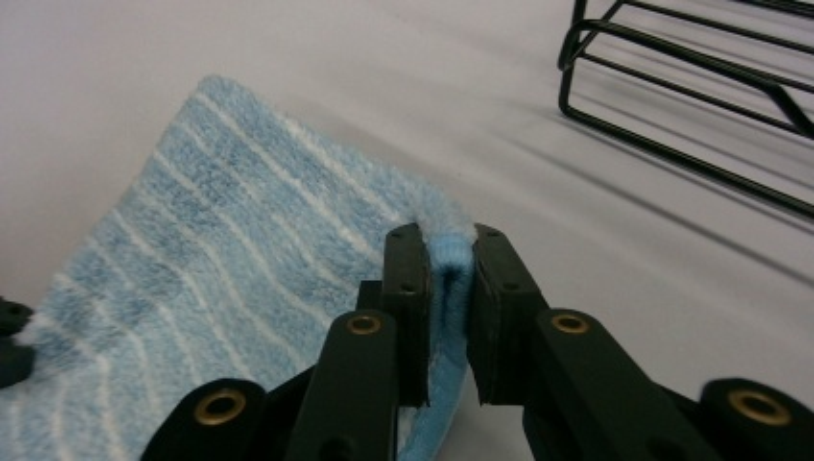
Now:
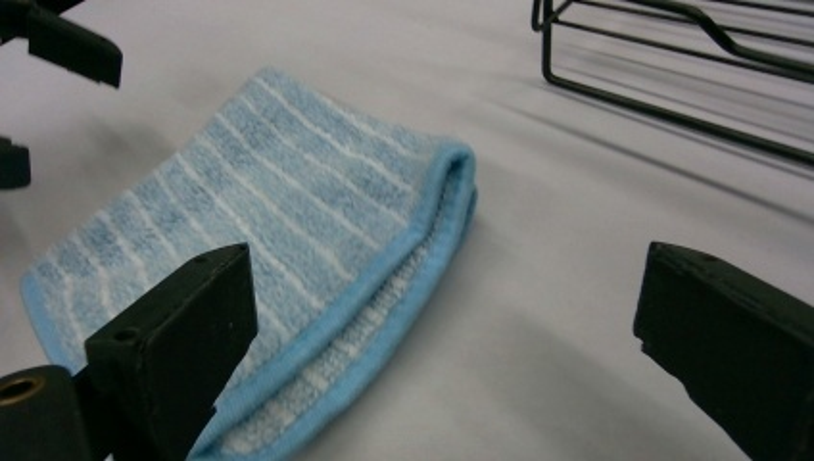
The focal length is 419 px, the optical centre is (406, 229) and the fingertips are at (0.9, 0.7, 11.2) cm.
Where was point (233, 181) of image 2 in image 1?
[198, 251]
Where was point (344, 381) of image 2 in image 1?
out of view
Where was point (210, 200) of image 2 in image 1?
[176, 278]
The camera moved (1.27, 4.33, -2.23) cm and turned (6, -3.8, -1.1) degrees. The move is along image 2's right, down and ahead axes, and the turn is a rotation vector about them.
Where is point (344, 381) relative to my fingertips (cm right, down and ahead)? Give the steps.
Match in image 1: out of view, so can't triangulate
Depth by eye ≈ 13.5 cm
Right of the camera = (x − centre x) × depth ÷ focal length = (344 − 406) × 13.5 ÷ 419 = -2.0 cm
Down from the camera = (y − centre y) × depth ÷ focal length = (381 − 229) × 13.5 ÷ 419 = 4.9 cm
Offset = (right, down, depth) − fingertips = (-2.0, 4.9, 13.5) − (0.9, 0.7, 11.2) = (-2.9, 4.2, 2.3) cm
Is that point where the fingertips would close? no
